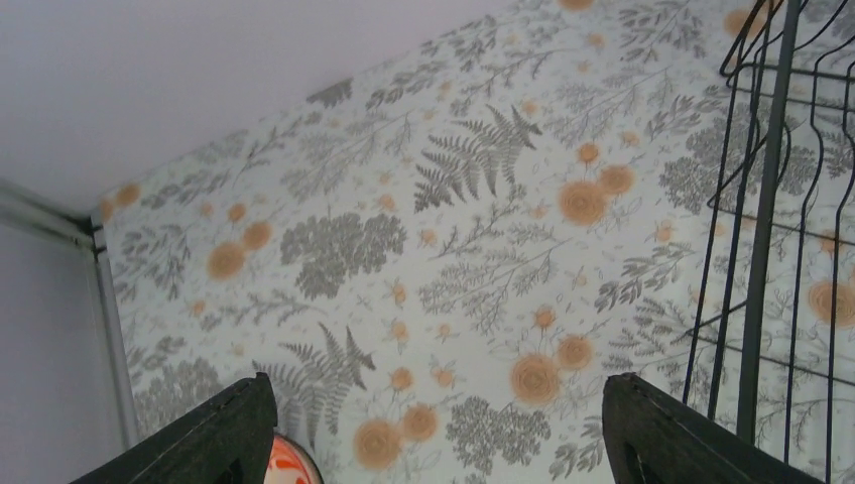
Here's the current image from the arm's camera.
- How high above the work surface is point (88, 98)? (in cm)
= 11.6
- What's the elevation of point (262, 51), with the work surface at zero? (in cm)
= 8.2
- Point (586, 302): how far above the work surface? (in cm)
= 0.0
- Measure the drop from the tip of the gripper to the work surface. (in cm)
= 29.9
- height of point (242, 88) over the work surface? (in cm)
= 5.1
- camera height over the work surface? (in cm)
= 40.0
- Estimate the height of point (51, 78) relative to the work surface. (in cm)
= 14.7
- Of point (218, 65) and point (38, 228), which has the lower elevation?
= point (38, 228)
